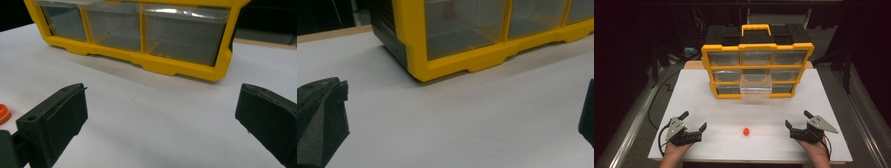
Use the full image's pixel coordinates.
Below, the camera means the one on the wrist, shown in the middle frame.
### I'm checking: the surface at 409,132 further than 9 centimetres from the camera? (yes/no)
yes

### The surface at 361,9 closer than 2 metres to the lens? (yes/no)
yes

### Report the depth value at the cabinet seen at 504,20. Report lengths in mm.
roughly 302 millimetres

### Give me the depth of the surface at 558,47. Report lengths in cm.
roughly 37.4 centimetres

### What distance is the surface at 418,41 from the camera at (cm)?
roughly 24.2 centimetres

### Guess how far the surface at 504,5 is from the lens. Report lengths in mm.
roughly 289 millimetres

